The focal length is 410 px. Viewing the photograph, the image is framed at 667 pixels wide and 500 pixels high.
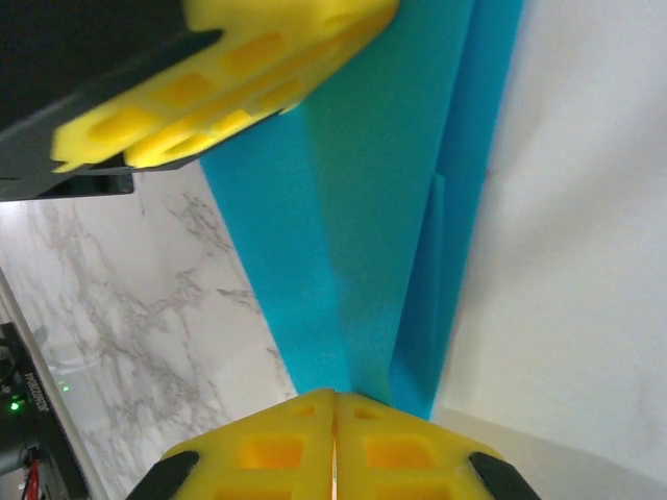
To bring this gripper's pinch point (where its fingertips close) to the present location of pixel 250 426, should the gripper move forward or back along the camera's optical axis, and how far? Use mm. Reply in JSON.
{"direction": "back", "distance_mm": 20}

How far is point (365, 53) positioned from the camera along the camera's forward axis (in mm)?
79

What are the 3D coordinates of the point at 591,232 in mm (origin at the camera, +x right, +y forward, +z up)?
(40, 63, 3)

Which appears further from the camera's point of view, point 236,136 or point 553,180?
point 236,136

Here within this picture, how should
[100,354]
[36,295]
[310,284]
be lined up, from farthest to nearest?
[36,295], [100,354], [310,284]

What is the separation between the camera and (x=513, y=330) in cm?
7.3

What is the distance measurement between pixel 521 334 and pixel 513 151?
3.2 cm

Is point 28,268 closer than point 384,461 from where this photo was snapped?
No

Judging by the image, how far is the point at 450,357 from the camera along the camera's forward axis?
8.2cm

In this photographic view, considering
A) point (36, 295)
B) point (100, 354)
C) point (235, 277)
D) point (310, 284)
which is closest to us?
point (310, 284)

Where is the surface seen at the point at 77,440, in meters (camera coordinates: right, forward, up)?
(-0.177, 0.281, -0.129)

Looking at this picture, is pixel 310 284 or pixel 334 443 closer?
pixel 334 443

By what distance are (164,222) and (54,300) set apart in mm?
175

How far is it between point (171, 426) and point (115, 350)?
0.059 metres

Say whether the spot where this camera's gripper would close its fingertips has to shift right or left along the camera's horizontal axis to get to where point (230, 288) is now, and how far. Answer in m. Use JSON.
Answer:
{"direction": "left", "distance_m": 0.033}

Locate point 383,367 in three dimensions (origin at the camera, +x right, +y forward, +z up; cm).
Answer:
(1.1, 9.2, -2.6)

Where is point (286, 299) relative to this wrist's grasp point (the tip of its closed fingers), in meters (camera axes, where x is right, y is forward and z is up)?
(-0.013, 0.019, 0.023)

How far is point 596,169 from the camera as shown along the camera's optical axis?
6.1 cm

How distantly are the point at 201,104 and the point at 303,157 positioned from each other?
0.034 meters

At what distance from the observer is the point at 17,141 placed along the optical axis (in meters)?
0.048

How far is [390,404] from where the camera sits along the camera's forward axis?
0.091 m

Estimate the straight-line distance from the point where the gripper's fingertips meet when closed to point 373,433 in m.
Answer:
0.024

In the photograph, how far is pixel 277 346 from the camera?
11.7cm

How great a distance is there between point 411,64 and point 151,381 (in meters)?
0.171

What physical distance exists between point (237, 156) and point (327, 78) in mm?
37

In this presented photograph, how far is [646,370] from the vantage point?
6.0 centimetres

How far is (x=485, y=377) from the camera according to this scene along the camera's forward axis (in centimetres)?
7.7
